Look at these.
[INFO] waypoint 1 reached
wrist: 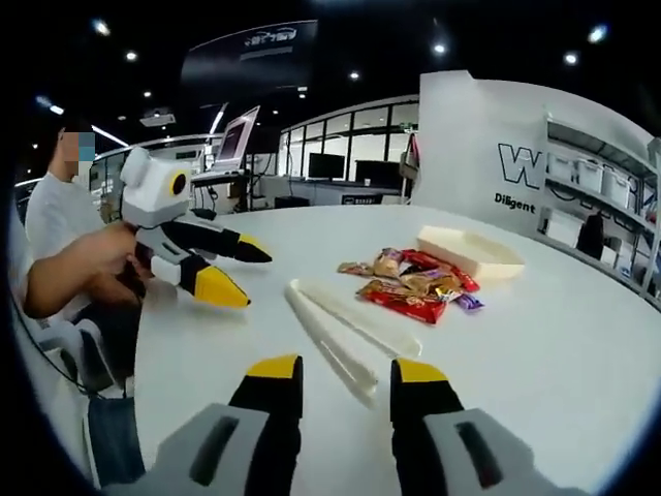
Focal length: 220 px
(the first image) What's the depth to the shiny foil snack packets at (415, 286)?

22.7 cm

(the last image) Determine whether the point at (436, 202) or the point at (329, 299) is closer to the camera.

the point at (329, 299)

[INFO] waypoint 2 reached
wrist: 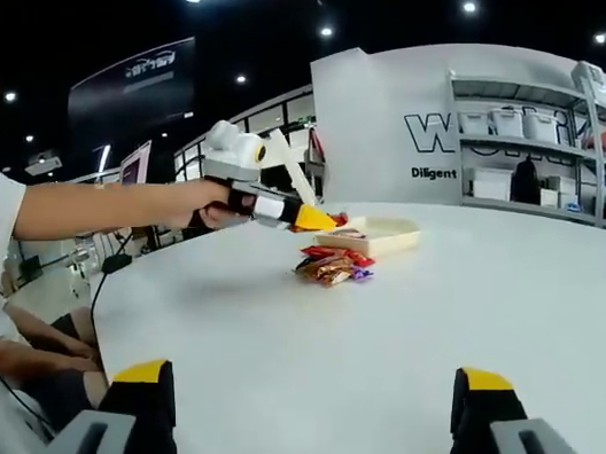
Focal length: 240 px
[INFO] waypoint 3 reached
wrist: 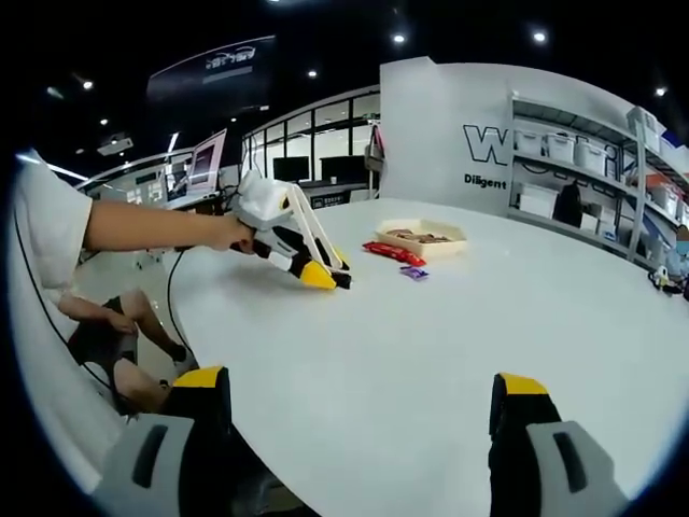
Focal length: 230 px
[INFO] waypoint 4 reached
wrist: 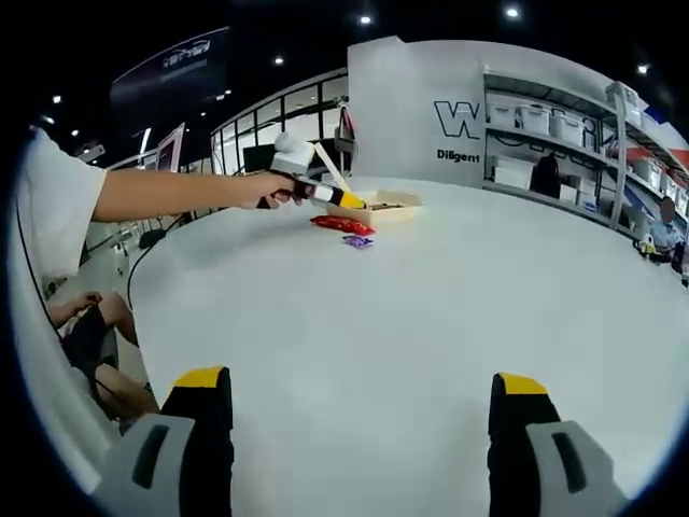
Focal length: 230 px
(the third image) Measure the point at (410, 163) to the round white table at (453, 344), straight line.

285.6 cm

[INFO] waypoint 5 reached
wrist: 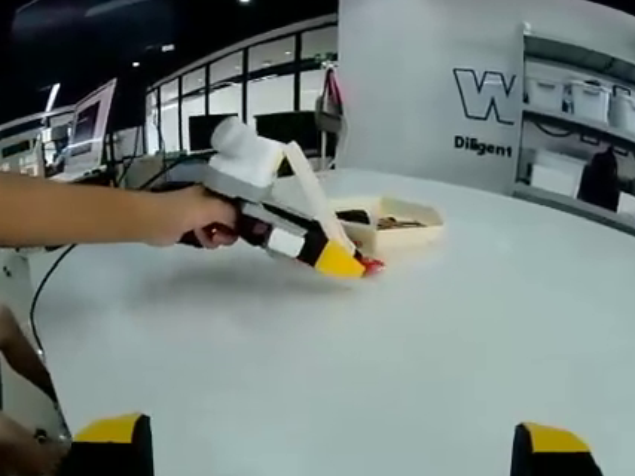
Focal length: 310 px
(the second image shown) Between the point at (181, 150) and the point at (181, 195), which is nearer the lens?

the point at (181, 195)

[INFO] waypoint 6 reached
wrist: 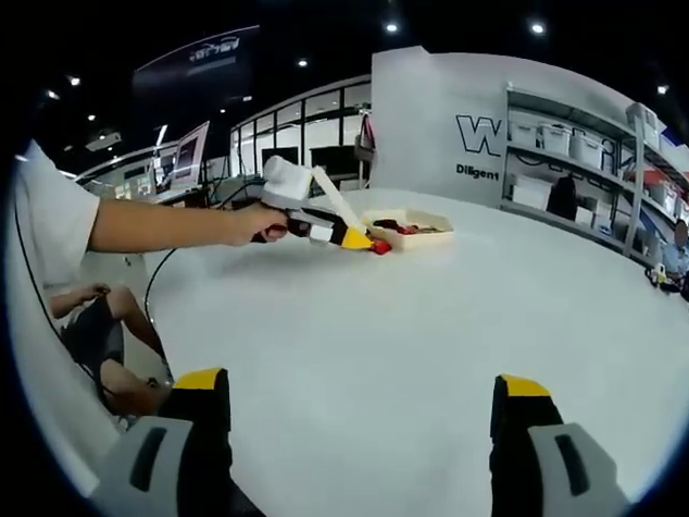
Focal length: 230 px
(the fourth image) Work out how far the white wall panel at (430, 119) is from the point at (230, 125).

455.3 cm

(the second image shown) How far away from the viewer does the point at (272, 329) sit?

21.4 cm

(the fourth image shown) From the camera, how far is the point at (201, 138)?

183.9 cm

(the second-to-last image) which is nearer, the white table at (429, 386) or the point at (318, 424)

the point at (318, 424)

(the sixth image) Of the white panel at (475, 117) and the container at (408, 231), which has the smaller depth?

the container

